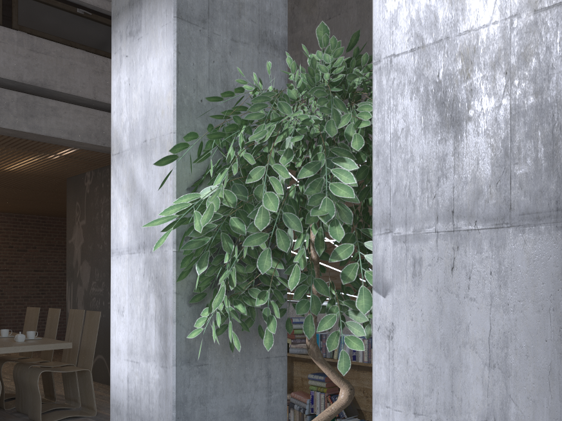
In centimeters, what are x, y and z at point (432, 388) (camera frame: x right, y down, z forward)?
(29, 34, 106)

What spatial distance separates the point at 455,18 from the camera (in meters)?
1.12

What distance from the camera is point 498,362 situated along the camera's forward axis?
98 cm

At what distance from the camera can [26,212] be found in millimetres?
13779

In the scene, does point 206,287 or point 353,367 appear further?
point 353,367

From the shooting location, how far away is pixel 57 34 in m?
7.13

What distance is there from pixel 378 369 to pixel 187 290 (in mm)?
776

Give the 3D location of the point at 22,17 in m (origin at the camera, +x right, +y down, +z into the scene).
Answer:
(-3.01, -2.23, 6.85)

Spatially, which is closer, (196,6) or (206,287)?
(206,287)

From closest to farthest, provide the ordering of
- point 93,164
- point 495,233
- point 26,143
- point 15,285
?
point 495,233, point 26,143, point 93,164, point 15,285

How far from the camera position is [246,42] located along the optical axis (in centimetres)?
203

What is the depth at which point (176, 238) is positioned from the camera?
1.74 m

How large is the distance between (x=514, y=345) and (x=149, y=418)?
1.23 meters

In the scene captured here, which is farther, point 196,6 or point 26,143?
point 26,143

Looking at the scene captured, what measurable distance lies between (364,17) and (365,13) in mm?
35

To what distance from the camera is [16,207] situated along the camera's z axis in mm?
13004

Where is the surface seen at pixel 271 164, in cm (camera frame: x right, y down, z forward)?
(-2, -11, 134)

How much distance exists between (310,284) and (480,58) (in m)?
0.60

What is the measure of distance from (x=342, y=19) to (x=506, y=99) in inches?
203

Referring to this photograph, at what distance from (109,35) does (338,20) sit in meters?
3.30

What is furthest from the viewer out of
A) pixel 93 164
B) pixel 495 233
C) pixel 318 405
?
pixel 93 164

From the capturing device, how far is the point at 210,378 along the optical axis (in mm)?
1771

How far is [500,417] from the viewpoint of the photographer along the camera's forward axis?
3.17 ft
